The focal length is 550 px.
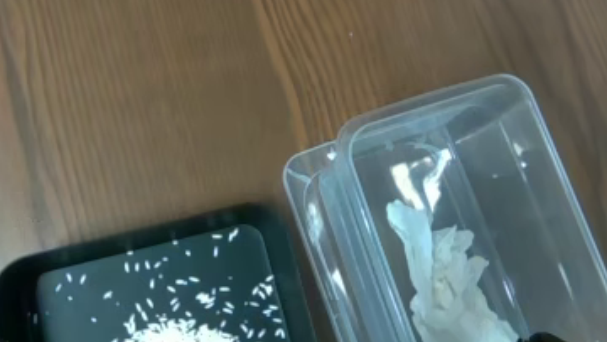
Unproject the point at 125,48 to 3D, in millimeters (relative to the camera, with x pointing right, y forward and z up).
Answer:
(-134, 402, 92)

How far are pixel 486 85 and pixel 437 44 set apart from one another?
0.14 meters

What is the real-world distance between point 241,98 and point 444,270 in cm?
19.4

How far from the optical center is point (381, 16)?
465 millimetres

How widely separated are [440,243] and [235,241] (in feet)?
0.48

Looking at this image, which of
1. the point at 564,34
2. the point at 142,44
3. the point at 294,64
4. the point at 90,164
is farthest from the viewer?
the point at 564,34

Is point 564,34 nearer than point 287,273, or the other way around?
point 287,273

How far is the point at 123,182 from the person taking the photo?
0.38 meters

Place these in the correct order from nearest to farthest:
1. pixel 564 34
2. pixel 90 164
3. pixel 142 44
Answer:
1. pixel 90 164
2. pixel 142 44
3. pixel 564 34

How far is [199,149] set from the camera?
1.314ft

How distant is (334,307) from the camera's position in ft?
1.30

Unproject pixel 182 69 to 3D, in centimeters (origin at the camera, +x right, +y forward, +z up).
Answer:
(-9.2, 40.9, 7.6)

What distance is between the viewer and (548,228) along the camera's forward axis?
0.37 meters

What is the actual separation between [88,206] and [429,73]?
0.952 feet

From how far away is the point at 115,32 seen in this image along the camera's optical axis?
15.84 inches

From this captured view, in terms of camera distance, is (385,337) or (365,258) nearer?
(365,258)

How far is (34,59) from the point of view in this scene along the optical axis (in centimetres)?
38.3

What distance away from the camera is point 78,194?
37.2 centimetres

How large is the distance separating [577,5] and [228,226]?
0.39m

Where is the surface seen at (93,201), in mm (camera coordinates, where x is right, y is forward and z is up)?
(-147, 373, -21)

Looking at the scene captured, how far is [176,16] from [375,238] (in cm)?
23.3

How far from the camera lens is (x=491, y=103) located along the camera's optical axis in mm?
367
